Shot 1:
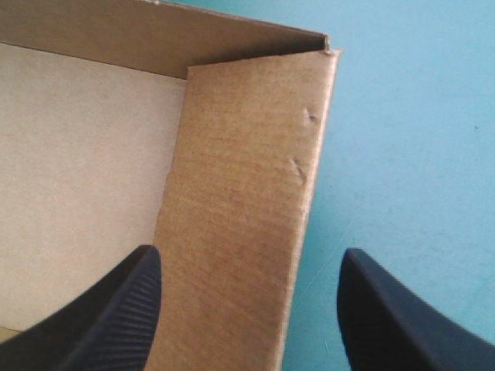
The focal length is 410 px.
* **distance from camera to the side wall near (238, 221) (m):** 0.178
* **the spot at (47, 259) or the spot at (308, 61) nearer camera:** spot at (308, 61)
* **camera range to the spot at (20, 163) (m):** 0.268
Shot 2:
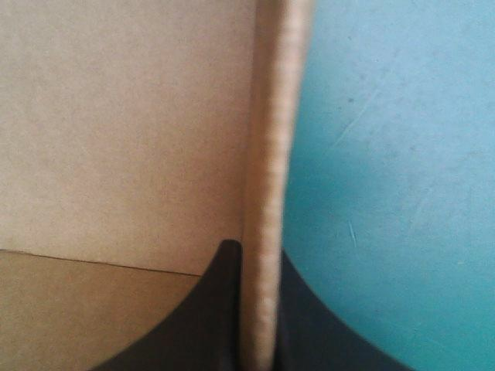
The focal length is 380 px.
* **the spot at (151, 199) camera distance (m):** 0.172
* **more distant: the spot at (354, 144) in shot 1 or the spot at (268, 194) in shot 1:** spot at (354, 144) in shot 1
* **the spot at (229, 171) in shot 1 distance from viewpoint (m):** 0.188
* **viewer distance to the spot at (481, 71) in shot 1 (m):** 0.250
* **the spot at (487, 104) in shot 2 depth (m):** 0.145
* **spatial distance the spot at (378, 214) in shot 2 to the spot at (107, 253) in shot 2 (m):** 0.123
